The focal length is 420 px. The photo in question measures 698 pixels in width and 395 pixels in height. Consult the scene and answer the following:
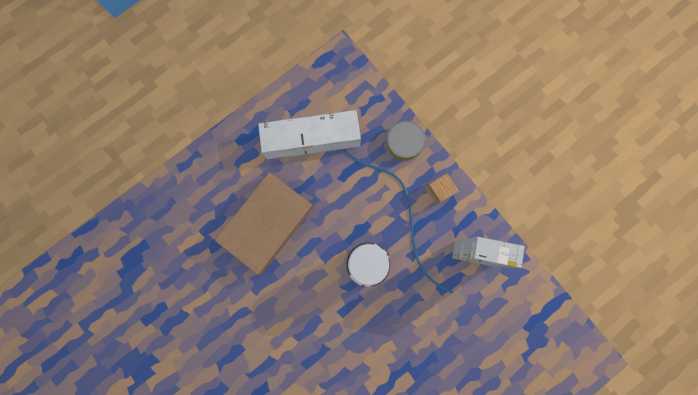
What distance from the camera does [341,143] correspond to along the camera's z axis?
92.0 centimetres

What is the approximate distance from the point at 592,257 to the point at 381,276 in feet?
4.130

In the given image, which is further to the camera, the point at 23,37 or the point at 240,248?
the point at 23,37

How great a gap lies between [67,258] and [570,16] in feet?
6.665

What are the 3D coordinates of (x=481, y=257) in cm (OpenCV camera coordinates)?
(23.9, 10.9, 75.8)

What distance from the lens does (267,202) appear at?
907 millimetres

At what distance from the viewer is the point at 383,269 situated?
796 millimetres

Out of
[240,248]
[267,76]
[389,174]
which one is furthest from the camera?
[267,76]

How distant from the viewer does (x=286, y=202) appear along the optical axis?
0.906 metres

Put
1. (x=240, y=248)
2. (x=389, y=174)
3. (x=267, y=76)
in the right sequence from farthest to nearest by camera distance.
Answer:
(x=267, y=76)
(x=389, y=174)
(x=240, y=248)

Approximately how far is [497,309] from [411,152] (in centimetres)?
38.9

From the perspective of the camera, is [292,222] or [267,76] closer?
[292,222]

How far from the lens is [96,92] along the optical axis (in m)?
1.786

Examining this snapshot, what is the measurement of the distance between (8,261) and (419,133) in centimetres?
174.9

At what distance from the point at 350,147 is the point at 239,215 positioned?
11.38 inches

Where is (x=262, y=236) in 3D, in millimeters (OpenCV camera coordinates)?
(-184, 84, 896)

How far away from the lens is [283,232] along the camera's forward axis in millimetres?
897

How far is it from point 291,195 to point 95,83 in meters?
1.392

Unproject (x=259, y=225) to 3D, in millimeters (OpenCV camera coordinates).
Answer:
(-191, 61, 900)

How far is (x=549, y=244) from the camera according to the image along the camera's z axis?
5.494 ft

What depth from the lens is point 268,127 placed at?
0.911m

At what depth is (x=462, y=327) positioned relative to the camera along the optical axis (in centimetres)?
90.9

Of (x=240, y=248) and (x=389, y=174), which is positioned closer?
(x=240, y=248)
